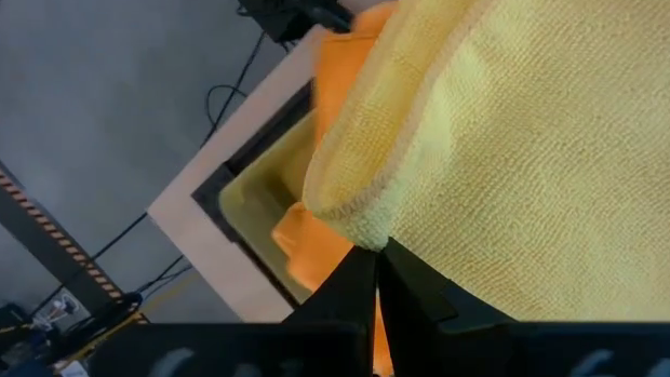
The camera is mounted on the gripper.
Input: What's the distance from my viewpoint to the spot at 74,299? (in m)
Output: 2.26 m.
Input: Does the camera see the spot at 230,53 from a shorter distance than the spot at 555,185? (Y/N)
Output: N.
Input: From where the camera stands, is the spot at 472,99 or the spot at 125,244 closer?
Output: The spot at 472,99.
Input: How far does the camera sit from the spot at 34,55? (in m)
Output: 1.59 m.
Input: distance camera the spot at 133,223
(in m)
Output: 1.81 m.
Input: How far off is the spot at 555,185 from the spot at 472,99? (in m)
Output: 0.05 m.
